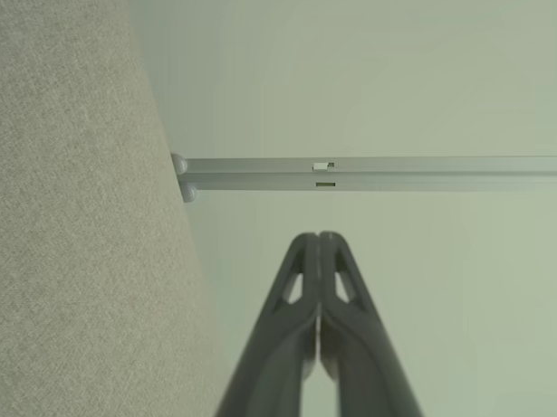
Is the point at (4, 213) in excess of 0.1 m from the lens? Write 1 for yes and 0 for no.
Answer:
1
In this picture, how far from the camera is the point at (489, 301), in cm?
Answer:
76.7 cm
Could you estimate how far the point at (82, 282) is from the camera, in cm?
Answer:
28.1 cm
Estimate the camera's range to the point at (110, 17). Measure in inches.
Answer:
13.1 in
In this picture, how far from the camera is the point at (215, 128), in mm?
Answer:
700 mm
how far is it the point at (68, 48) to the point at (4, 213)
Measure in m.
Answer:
0.115 m
